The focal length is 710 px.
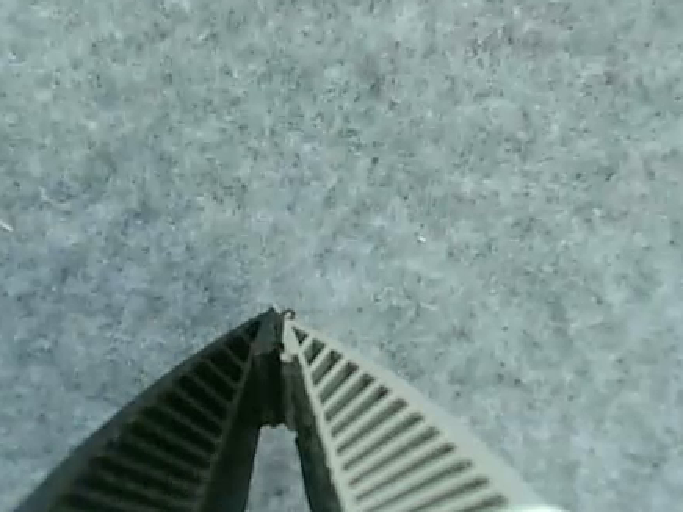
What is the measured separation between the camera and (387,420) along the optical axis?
0.336ft

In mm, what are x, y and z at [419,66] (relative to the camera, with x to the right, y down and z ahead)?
(15, -37, 138)

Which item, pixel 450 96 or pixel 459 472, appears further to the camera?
pixel 450 96

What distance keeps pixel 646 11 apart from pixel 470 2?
1.38 inches

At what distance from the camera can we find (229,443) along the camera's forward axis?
0.333 ft

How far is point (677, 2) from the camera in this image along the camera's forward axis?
0.14 metres

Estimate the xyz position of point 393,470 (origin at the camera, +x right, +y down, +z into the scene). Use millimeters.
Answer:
(7, 28, 93)

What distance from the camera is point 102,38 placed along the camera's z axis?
0.14 m

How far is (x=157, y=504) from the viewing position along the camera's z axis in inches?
3.45

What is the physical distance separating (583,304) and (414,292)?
0.03 metres

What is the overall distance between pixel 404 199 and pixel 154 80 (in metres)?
0.05

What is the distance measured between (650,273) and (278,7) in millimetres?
89

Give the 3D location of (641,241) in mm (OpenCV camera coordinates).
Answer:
(58, -3, 139)

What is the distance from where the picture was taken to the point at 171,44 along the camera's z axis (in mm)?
136

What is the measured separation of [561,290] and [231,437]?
0.233ft

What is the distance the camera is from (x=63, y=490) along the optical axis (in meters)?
0.09

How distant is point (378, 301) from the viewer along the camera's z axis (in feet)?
0.45

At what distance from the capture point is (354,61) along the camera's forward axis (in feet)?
0.45

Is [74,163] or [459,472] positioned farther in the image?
[74,163]

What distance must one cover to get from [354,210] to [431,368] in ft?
0.11

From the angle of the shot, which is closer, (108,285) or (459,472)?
(459,472)
